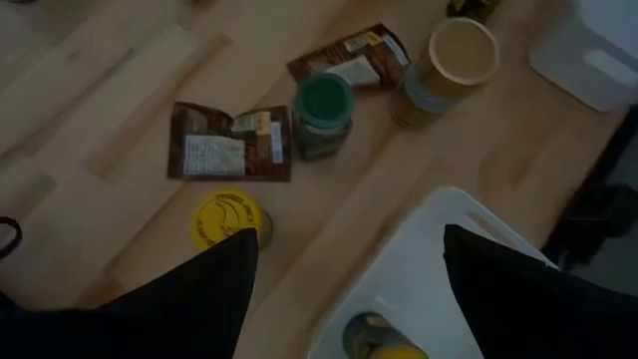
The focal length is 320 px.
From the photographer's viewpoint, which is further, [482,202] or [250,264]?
[482,202]

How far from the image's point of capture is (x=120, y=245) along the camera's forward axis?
313 millimetres

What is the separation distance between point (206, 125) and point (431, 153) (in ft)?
0.781

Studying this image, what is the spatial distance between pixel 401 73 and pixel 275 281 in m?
0.255

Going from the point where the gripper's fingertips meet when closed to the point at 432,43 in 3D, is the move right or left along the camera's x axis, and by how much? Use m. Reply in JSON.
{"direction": "right", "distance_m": 0.077}

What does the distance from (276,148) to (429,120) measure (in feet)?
0.504

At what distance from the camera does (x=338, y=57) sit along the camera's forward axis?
0.351m

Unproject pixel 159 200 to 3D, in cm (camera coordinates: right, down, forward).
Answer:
(-16.3, 1.9, 32.3)

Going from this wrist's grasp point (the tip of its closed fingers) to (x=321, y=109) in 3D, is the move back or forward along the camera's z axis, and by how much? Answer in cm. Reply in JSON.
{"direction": "forward", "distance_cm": 12.8}

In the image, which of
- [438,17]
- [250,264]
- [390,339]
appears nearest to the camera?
[250,264]

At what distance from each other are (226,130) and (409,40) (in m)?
0.233

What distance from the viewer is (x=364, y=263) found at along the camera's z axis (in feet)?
1.075

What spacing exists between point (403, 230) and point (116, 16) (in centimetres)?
39.0

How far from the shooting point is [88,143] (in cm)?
32.7

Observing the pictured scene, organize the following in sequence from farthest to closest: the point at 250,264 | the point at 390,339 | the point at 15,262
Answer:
the point at 15,262 → the point at 390,339 → the point at 250,264

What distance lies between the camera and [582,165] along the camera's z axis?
0.365 metres

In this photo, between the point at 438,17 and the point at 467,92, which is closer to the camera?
the point at 467,92

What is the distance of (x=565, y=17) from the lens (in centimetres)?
31.6

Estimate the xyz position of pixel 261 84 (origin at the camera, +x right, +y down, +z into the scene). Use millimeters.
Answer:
(-65, -107, 351)

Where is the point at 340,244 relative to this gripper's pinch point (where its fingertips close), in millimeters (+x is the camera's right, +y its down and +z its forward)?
(9, 45, 219)

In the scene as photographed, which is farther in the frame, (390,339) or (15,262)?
(15,262)

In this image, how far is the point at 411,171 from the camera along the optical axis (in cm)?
34.8

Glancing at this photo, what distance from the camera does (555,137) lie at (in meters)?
0.368

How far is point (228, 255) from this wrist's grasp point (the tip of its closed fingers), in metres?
0.045

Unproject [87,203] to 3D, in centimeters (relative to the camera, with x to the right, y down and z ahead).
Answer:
(-23.2, 2.2, 31.7)

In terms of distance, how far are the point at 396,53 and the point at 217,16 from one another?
8.03 inches

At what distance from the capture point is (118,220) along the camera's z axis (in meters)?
0.317
